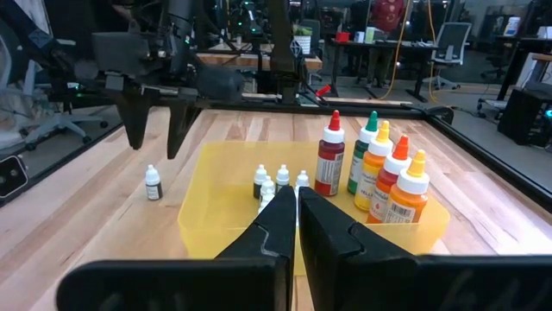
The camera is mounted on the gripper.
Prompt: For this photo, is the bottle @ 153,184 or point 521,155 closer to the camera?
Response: The bottle @ 153,184.

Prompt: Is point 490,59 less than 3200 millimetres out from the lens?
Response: No.

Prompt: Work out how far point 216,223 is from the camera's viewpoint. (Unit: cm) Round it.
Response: 34 centimetres.

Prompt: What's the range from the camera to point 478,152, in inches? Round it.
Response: 21 inches.

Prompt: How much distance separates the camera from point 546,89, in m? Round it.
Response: 2.94 metres.

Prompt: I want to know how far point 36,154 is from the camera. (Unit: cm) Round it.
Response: 220 centimetres.

